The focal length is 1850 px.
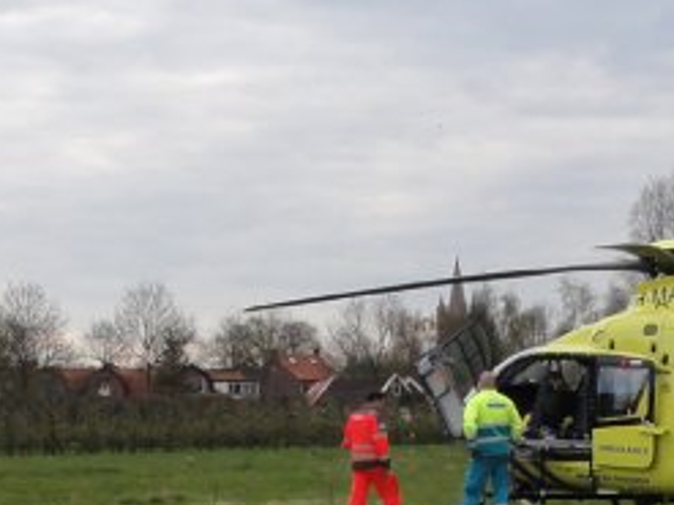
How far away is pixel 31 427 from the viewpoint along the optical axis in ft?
178

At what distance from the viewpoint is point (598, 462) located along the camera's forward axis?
23.3 metres

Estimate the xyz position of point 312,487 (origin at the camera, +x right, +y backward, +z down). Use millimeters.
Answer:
(-466, -34751, 4435)

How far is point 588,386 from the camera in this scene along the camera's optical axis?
23.7 metres

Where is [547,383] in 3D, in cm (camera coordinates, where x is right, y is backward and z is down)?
(272, -2422, 171)

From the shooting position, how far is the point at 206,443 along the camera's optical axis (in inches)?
2172

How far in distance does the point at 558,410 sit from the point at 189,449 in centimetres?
3189

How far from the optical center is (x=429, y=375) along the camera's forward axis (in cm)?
2748

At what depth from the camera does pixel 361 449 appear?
2186 cm

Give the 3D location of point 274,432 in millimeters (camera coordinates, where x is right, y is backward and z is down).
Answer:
(-1914, -55989, 5483)

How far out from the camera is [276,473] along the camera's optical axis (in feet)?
133

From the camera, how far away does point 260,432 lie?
55959mm

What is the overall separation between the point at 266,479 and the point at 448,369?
1173 centimetres

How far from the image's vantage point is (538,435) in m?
23.9
